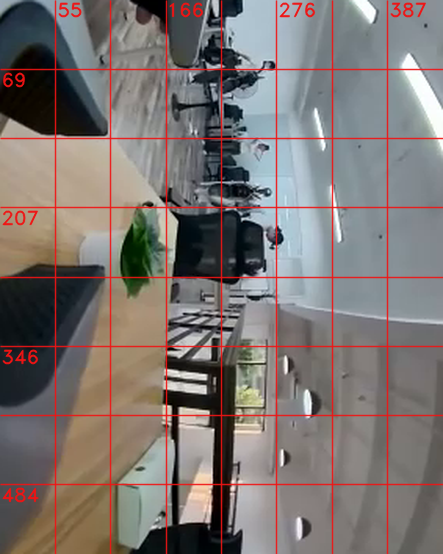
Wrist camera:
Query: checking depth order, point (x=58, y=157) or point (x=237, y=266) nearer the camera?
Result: point (x=58, y=157)
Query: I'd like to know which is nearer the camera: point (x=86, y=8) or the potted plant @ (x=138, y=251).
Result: the potted plant @ (x=138, y=251)
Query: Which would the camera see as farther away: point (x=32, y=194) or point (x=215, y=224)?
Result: point (x=215, y=224)
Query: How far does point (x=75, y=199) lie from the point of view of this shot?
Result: ~35.4 cm
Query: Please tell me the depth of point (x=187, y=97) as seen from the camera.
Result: ~326.9 cm
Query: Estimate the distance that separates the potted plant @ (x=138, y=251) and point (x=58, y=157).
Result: ~20.0 cm
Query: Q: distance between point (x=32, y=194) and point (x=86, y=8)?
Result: ~178.4 cm
